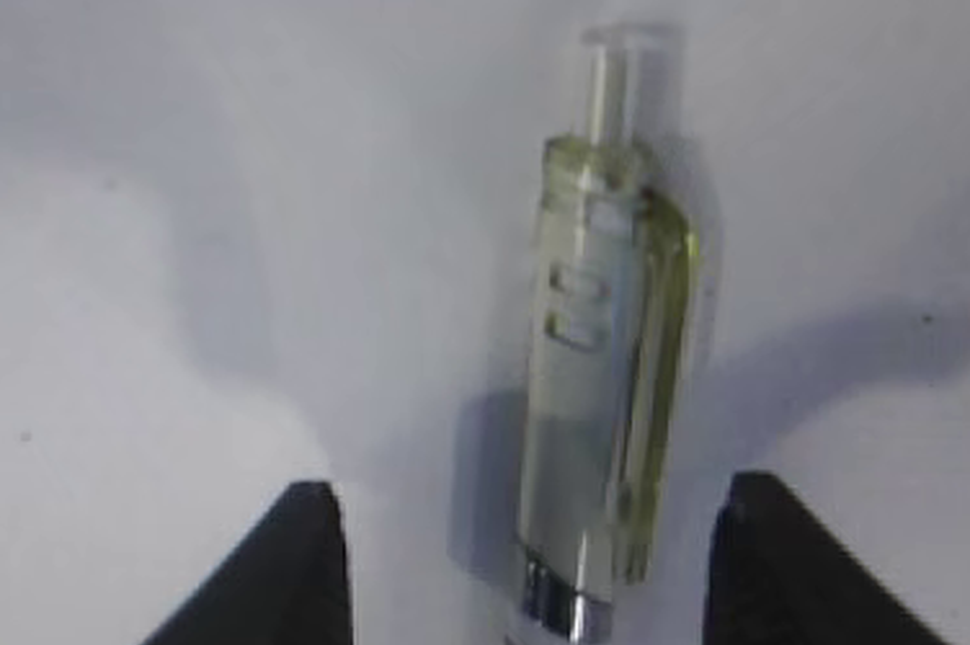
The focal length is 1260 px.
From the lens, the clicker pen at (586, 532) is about thirteen centimetres away.
